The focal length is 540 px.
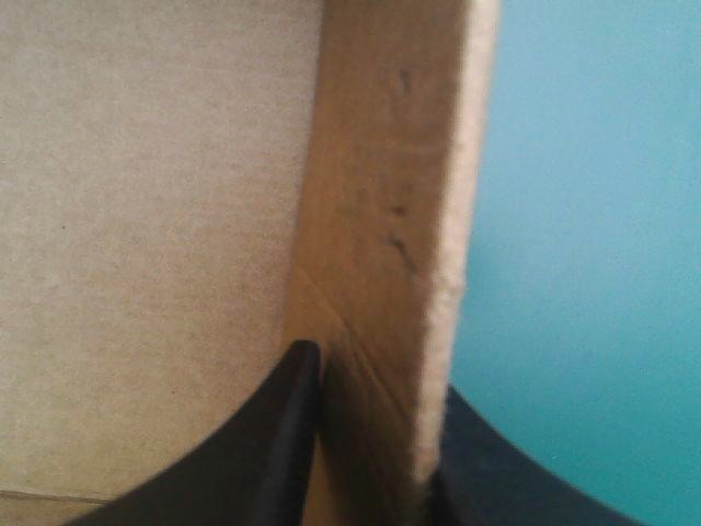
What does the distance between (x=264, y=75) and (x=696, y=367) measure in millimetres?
178

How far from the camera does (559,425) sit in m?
0.194

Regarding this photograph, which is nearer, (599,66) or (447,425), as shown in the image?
(447,425)

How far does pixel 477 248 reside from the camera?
0.183 meters

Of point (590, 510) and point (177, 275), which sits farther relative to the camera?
point (177, 275)

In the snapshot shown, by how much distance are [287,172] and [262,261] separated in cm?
3.1

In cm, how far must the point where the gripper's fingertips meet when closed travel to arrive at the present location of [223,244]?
7.7

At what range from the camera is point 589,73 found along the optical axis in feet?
0.573

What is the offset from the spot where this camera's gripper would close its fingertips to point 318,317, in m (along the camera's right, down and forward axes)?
(-0.009, -0.012, 0.014)

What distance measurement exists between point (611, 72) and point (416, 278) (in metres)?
0.135

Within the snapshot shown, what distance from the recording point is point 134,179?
0.175 metres

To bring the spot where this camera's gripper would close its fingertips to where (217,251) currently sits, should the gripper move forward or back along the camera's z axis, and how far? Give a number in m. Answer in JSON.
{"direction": "forward", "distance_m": 0.058}

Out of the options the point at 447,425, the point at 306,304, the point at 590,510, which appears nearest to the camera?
the point at 590,510

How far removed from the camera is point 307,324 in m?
0.149

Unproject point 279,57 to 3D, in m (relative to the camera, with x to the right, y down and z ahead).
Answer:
(-0.022, -0.056, 0.169)

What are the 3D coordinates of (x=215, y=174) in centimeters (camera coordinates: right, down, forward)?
(-4.3, -2.0, 17.5)

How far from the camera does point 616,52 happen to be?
0.174m

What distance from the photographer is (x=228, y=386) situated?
0.188 m

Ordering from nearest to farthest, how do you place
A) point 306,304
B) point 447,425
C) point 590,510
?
1. point 590,510
2. point 447,425
3. point 306,304

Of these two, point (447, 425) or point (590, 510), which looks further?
point (447, 425)

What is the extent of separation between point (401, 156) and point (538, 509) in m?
0.053

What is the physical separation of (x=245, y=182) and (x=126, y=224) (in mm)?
42

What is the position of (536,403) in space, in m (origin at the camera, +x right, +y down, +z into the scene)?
(0.066, 0.059, 0.193)

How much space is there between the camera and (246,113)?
17.2 cm

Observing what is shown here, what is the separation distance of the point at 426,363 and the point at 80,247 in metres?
0.145

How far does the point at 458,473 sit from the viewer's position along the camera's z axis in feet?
0.235

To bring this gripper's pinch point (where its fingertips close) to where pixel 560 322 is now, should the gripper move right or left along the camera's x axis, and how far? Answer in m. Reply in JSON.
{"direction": "right", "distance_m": 0.071}
